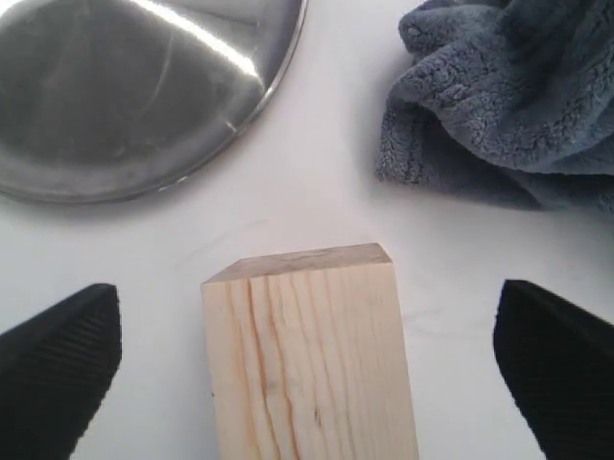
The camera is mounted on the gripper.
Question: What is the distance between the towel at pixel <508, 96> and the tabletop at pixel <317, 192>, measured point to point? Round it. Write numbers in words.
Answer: Four inches.

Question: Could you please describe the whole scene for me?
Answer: A pale wooden block stands on a white surface between two dark gripper fingertips. Behind it, a shiny grey metal dish is at the upper left and a crumpled blue-grey cloth is at the upper right.

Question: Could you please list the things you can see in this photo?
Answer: There is a wooden block, a shiny grey metal dish, a blue-grey cloth, and two dark gripper fingertips on a white surface.

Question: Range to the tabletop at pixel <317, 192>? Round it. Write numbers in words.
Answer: Ten inches.

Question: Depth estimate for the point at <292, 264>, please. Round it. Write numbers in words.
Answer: Eight inches.

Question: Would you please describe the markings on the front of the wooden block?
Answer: The front of the block has wood grain lines running roughly up and down.

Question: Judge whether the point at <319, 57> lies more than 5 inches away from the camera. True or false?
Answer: True.

